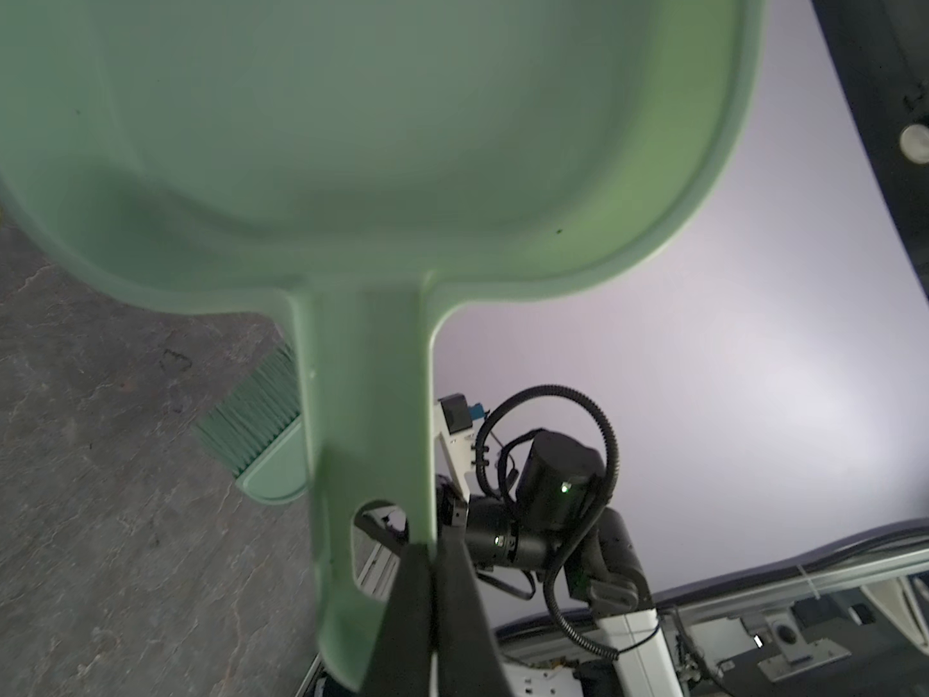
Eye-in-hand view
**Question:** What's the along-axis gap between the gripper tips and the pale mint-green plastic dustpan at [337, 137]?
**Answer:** Still 5.7 cm.

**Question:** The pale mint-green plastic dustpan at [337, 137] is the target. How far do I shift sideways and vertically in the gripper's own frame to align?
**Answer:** Move 2.1 cm to the left and 7.8 cm up.

